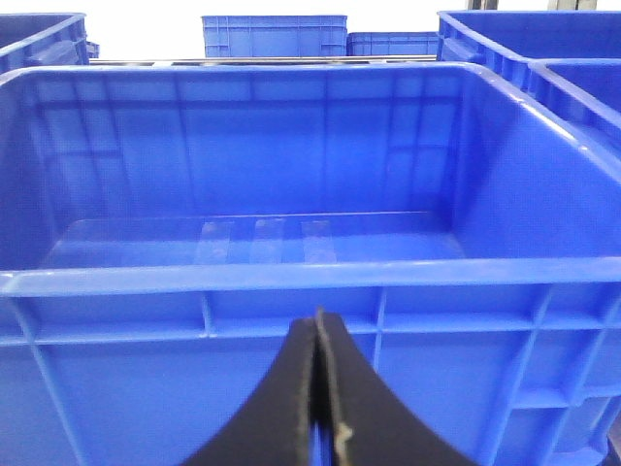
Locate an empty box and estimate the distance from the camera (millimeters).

[291, 278], 169 mm

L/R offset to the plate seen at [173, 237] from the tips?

Plate not found.

